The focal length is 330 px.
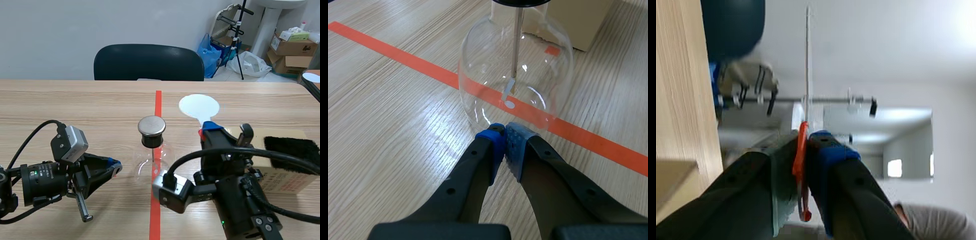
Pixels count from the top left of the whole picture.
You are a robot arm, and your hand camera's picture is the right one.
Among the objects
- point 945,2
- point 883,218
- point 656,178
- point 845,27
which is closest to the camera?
point 883,218

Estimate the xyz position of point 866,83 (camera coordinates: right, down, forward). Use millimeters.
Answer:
(404, -287, 2558)

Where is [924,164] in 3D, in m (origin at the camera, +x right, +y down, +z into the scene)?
(0.850, 0.345, 2.492)

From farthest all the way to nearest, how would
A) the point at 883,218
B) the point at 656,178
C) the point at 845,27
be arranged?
1. the point at 845,27
2. the point at 656,178
3. the point at 883,218

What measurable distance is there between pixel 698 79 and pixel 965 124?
238.0cm

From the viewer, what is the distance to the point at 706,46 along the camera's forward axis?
0.502m

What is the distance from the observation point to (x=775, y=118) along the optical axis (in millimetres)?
2502

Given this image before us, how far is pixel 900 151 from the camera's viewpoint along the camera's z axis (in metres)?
2.829

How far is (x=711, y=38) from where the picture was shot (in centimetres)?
53.6

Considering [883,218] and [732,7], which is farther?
[732,7]

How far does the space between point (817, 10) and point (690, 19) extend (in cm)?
126.2

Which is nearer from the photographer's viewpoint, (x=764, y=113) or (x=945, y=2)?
(x=945, y=2)

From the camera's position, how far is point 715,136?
54.0 cm

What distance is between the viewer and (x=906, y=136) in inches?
109.08

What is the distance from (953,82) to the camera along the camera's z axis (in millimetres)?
2451

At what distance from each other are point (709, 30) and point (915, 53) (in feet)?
5.646

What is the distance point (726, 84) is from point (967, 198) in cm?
193.1

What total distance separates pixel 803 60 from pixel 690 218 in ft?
7.193

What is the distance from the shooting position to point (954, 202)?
2.367 metres

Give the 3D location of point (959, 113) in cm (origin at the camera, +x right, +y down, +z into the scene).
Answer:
(112.2, -5.3, 246.8)

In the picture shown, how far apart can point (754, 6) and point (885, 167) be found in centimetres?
246.6

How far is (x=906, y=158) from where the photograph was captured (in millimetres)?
2726

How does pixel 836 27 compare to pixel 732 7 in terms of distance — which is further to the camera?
pixel 836 27
